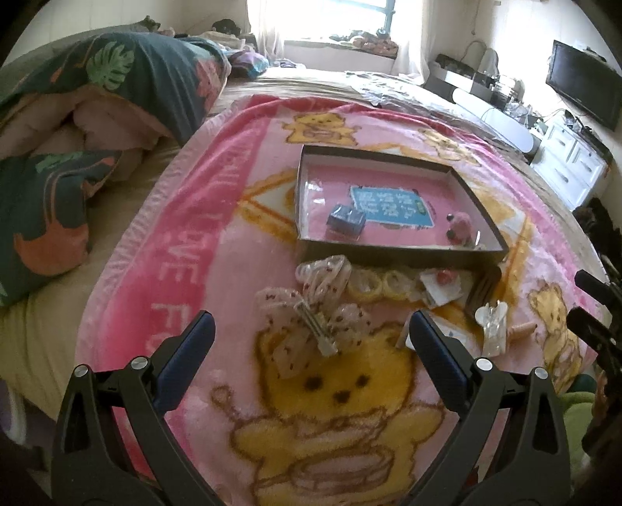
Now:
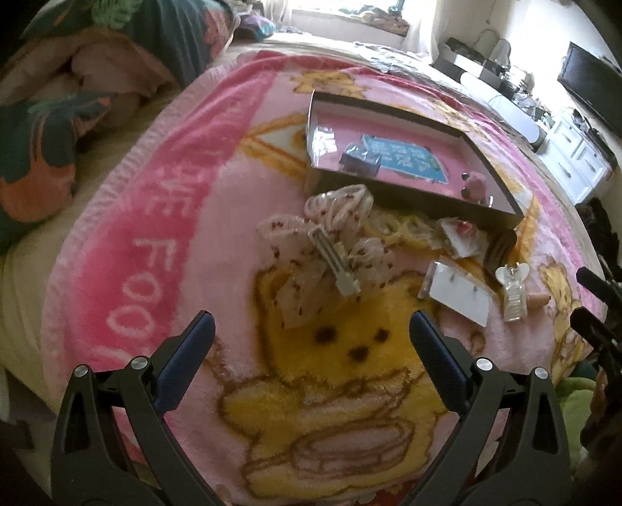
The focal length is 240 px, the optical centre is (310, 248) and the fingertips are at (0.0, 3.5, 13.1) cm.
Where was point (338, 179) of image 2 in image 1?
[323, 246]
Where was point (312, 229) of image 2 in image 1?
[297, 303]
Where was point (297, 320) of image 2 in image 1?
[289, 373]
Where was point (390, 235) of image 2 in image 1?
[371, 293]
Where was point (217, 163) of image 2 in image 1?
[218, 228]
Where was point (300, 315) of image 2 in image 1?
[291, 370]
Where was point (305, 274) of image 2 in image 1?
[294, 338]
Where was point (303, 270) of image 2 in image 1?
[292, 335]
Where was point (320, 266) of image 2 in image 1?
[305, 333]
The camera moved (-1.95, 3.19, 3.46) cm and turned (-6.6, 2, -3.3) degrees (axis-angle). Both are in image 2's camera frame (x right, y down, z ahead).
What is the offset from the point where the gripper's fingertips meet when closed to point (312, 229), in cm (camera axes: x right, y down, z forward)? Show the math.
In image 1: (297, 303)
Lens distortion: small
Without the rotation = (297, 303) rotated by (6.6, -2, 3.3) degrees = (287, 274)
Parallax in y = 274 - 229 = 45 px
Pixels from centre = 274 - 248 = 26 px
Depth = (focal length × move down - pixels from centre × move ahead) / parallax = (240 × 3.19 - 26 × 3.46) / 45 = (765.6 - 89.96) / 45 = 675.64 / 45 = 15.0 cm
Right of the camera = (x - centre x) × depth / focal length = (312 - 310) × 15.0 / 240 = 0.1 cm
Down from the camera = (y - centre y) × depth / focal length = (229 - 248) × 15.0 / 240 = -1.2 cm
From the fingertips = (right, down, depth) - fingertips = (0.1, -1.2, 15.0) - (0.0, 3.5, 13.1) = (0.1, -4.7, 1.9) cm
Between the fingers? no
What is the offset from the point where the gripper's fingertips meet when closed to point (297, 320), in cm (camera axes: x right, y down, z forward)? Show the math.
In image 1: (289, 373)
Lens distortion: too large to triangulate
Estimated depth ≈ 14.5 cm
Right of the camera ≈ -0.8 cm
Down from the camera ≈ 4.5 cm
From the fingertips = (right, down, depth) - fingertips = (-0.8, 4.5, 14.5) - (0.0, 3.5, 13.1) = (-0.8, 1.0, 1.4) cm
Between the fingers? maybe
